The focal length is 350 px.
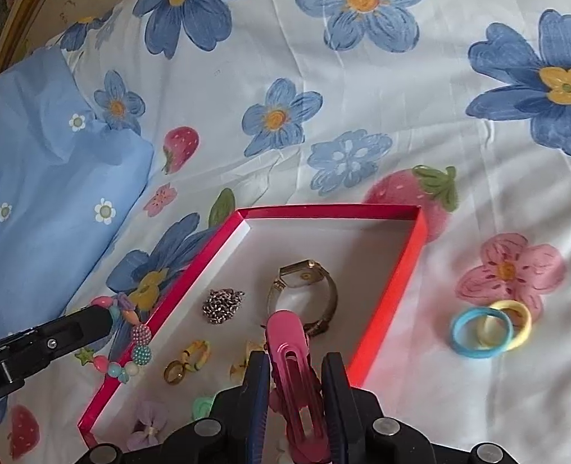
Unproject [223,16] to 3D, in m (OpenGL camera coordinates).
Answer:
(-0.097, 0.346, -0.469)

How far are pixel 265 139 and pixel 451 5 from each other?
13.61 inches

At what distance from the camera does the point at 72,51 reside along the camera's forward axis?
2.341ft

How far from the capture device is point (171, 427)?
0.746 ft

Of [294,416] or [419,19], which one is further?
[419,19]

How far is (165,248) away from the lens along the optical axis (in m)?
0.49

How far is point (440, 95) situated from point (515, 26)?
160 mm

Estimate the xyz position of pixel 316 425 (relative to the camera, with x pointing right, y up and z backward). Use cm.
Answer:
(1.0, -6.4, -10.2)

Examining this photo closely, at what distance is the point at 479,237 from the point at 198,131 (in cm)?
53.2

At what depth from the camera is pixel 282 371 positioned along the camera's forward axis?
115 mm

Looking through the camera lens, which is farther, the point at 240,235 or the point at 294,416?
the point at 240,235

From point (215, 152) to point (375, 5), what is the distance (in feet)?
1.18

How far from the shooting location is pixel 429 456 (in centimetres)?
6.1

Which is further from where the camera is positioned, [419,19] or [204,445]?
[419,19]

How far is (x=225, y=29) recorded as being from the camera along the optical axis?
0.48m

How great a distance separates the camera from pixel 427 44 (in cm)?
39.0

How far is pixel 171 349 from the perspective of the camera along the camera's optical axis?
0.30 meters

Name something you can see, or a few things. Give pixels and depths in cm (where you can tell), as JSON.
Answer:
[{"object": "light blue pillow", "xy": [15, 200], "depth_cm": 62.9}, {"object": "bracelet", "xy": [135, 342]}, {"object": "pink hair clip", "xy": [285, 330], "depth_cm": 12.2}]
